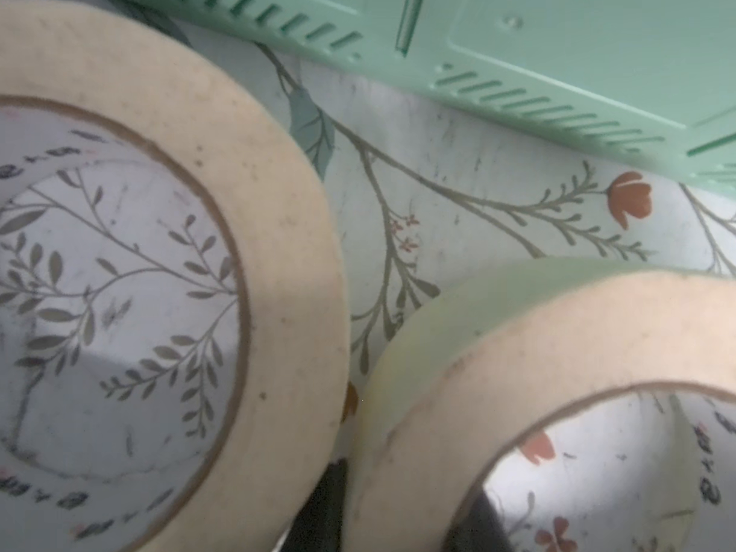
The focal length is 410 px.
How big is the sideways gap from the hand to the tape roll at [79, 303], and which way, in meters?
It comes to 0.079 m to the left.
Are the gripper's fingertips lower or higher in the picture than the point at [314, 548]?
In the picture, the gripper's fingertips appear higher than the point at [314, 548].
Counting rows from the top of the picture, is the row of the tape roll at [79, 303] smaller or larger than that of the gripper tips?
The row number is smaller for the tape roll at [79, 303].
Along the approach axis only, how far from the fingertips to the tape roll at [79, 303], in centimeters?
2.4 cm.
